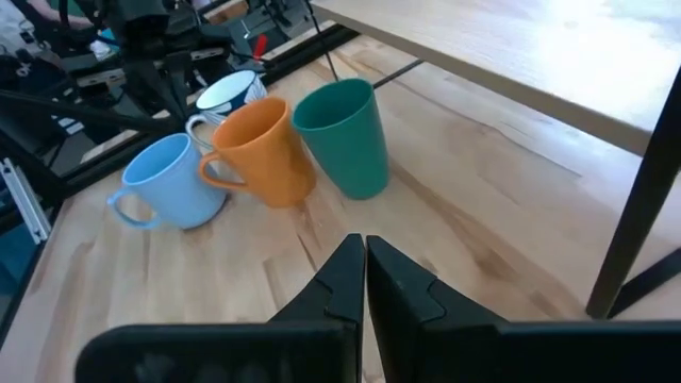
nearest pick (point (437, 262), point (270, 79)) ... Point (437, 262)
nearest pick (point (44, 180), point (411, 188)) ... Point (411, 188)
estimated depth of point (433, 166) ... 0.360 m
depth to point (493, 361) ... 0.041 m
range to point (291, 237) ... 0.360 m
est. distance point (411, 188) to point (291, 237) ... 0.132 m
